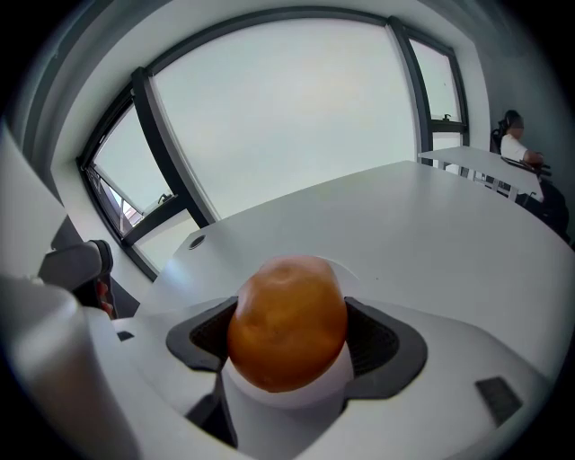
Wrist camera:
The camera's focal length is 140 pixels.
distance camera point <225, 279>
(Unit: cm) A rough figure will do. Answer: 21 centimeters.
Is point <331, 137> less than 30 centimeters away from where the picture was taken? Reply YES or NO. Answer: NO.
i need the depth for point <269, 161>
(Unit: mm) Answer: 716 millimeters.
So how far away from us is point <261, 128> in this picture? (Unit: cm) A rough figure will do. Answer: 62 centimeters.
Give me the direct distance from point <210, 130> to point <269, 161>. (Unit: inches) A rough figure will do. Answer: 15 inches.
